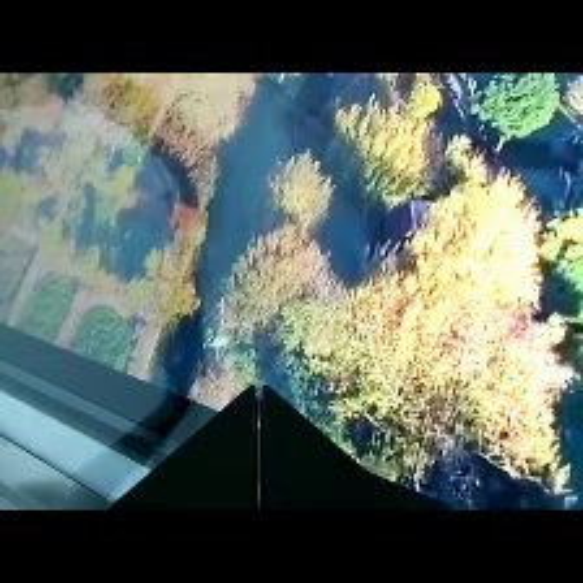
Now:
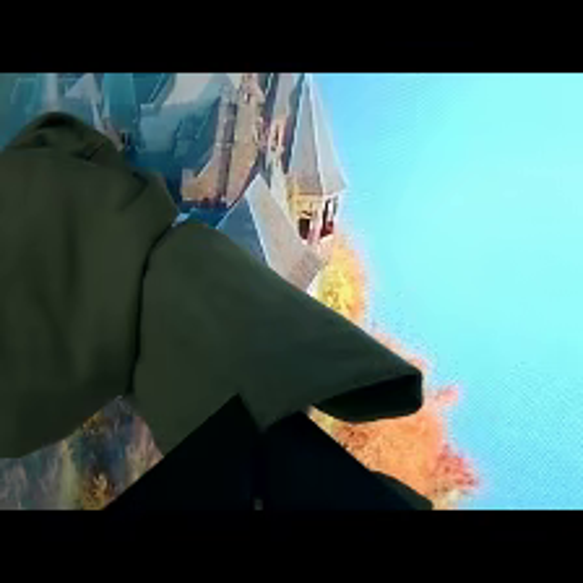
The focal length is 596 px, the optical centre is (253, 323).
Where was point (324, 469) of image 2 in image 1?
on the gripper
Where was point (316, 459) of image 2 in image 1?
on the gripper
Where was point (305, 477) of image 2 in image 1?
on the gripper
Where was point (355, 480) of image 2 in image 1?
on the gripper
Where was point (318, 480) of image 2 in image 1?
on the gripper
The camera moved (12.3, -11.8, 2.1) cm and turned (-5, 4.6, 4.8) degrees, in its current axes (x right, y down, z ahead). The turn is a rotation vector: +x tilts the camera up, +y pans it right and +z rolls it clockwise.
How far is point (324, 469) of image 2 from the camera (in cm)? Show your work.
In image 1: it moves with the camera, so can't triangulate
Depth by eye ≈ 13.6 cm
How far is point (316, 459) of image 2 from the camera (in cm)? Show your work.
In image 1: it moves with the camera, so can't triangulate
Depth by eye ≈ 14.2 cm
